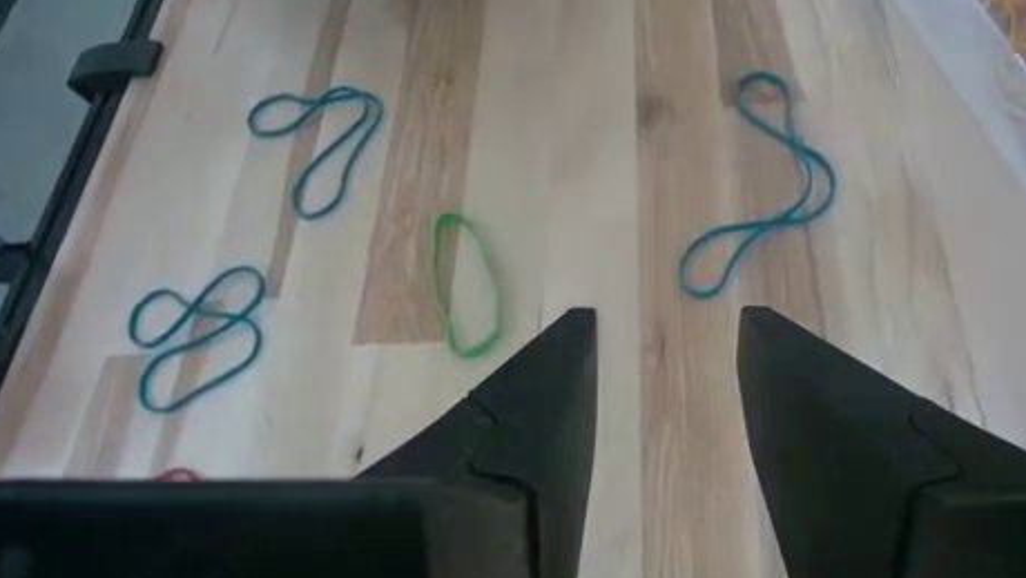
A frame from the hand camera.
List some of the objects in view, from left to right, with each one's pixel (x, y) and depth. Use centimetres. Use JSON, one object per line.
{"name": "blue rubber band", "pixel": [192, 309], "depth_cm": 35.7}
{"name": "blue rubber band", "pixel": [371, 114], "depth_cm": 40.1}
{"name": "blue rubber band", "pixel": [815, 195], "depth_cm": 33.0}

